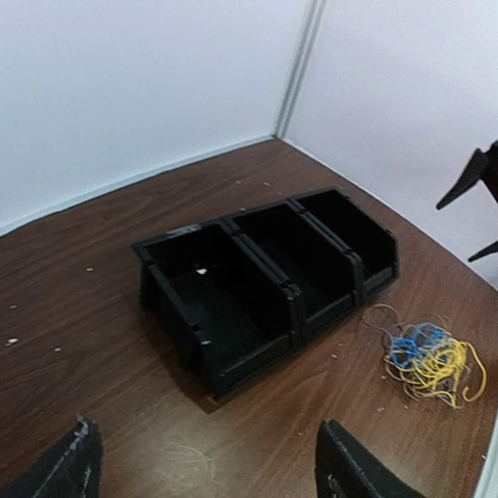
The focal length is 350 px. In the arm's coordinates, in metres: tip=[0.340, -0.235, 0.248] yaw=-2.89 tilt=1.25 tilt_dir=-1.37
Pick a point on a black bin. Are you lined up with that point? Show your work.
Black bin: pixel (229, 315)
Spot straight below the gripper: below the image
Offset right in the image ≈ 0.061 m
Offset up in the image ≈ 0.231 m
Image right, in the arm's axes = (cos(yaw), sin(yaw)) = (cos(-2.89), sin(-2.89)) = (-0.969, -0.249)
Image up, in the arm's axes = (-sin(yaw), cos(yaw)) = (0.249, -0.969)
Move = offset right * image right + offset up * image up = 0.061 * (-0.969, -0.249) + 0.231 * (0.249, -0.969) = (-0.002, -0.239) m
Goal = tip + move = (0.340, -0.235) + (-0.002, -0.239) = (0.338, -0.474) m
Distance to move = sqrt((-0.002)^2 + (-0.239)^2) = 0.239 m
Lined up (within 0.02 m)? 0.239 >= 0.02, so no
